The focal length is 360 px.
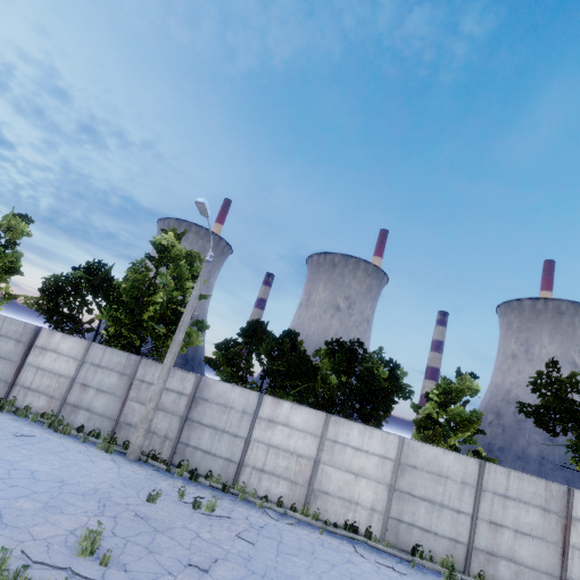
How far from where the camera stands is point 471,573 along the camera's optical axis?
12.1 m

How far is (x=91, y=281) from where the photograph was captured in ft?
75.8

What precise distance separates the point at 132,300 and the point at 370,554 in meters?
14.2

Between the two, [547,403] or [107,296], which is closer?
[547,403]

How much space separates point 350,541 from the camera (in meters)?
12.1

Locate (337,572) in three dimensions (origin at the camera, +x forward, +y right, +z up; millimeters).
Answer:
(9384, 1243, -7422)

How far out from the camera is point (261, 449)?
14550 millimetres

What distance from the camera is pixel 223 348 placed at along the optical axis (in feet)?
59.4

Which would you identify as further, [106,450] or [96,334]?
[96,334]

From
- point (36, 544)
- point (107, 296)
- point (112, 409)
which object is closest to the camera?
point (36, 544)

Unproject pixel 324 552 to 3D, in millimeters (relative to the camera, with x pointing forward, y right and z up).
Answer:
(10518, 1024, -7705)

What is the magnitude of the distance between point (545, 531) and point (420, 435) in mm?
6134

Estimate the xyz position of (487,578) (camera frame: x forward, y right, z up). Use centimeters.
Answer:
(1202, 669, -979)

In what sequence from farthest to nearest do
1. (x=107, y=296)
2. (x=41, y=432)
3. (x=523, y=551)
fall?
(x=107, y=296)
(x=41, y=432)
(x=523, y=551)

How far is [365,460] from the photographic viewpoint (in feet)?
45.4

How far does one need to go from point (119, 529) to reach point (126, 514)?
0.92 m

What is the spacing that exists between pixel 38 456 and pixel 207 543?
6.43 m

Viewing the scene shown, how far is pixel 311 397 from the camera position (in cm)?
1894

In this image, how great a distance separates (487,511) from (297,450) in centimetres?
704

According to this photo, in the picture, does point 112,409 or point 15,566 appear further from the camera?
point 112,409

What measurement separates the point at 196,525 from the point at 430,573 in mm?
7608

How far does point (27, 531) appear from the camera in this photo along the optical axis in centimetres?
718

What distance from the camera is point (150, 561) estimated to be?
7381 millimetres
